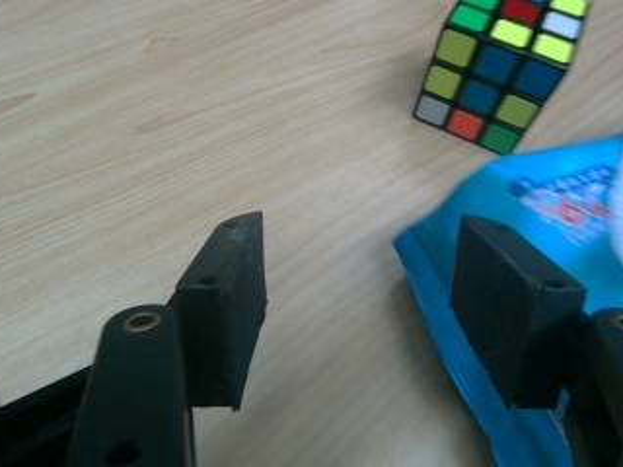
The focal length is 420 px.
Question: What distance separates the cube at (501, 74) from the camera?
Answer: About 18.4 centimetres.

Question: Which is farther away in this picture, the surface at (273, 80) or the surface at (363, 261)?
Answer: The surface at (273, 80).

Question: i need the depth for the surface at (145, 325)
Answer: About 7.0 centimetres.

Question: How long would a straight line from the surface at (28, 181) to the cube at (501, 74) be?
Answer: About 22.1 centimetres.

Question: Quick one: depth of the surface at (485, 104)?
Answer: About 19.9 centimetres.

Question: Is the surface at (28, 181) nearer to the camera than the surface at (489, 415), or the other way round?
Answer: The surface at (489, 415).

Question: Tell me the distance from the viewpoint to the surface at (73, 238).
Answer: About 18.5 centimetres.

